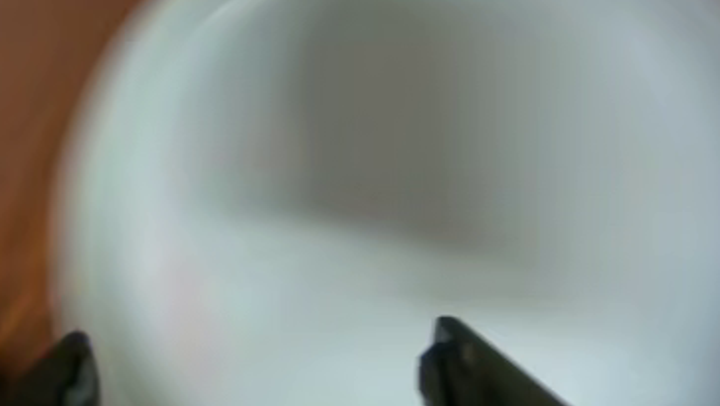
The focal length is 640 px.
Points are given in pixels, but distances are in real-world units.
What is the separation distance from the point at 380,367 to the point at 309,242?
1.49 inches

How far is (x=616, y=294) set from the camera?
0.162 m

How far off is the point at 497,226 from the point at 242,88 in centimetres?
8.2

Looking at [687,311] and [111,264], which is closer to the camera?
[687,311]

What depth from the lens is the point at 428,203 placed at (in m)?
0.175

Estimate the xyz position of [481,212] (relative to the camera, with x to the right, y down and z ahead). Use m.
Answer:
(0.030, 0.002, 0.171)

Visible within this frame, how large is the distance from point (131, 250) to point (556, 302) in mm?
120

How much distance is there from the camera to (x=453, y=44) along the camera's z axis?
173mm

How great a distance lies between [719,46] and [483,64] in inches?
1.96

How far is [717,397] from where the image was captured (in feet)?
0.499

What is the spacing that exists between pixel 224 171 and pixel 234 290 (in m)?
0.035

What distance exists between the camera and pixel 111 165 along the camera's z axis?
19.5 cm

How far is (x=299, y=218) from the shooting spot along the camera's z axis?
185 millimetres

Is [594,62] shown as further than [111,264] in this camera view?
No

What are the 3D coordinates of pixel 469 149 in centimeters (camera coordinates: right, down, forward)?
(2.7, -1.4, 17.2)

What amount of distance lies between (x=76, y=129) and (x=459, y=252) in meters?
0.137

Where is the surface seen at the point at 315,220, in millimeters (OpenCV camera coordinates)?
(-13, 5, 184)

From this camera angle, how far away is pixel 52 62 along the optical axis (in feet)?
0.720

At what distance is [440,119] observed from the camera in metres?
0.174

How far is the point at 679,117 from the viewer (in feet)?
0.516
